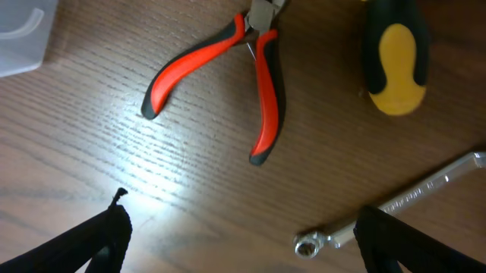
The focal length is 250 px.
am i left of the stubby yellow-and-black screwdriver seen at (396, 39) yep
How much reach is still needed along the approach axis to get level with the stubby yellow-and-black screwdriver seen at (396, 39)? 53 mm
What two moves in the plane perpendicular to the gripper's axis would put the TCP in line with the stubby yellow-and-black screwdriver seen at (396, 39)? right 74 mm; up 65 mm
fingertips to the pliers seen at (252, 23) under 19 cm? yep
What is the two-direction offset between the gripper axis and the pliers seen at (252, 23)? right 6 mm; up 71 mm
